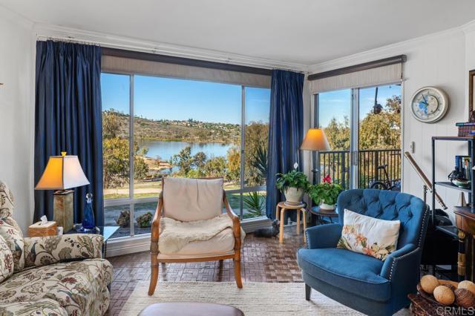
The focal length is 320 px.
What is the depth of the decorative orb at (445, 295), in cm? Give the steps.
Opposite edges: (433, 295), (454, 295)
True span ≈ 11.4 cm
Apparent span = 454 − 433 = 21 px
Depth = focal length × true span ÷ apparent span = 320 × 11.4 ÷ 21 = 173.7 cm
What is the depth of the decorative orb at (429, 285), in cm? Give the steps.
Opposite edges: (419, 284), (439, 284)
True span ≈ 11.2 cm
Apparent span = 439 − 419 = 20 px
Depth = focal length × true span ÷ apparent span = 320 × 11.2 ÷ 20 = 179.2 cm
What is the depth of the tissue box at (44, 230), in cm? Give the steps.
Opposite edges: (27, 230), (57, 228)
True span ≈ 22.9 cm
Apparent span = √((57 − 27)² + (230 − 228)²) = 30 px
Depth = focal length × true span ÷ apparent span = 320 × 22.9 ÷ 30 = 244.3 cm
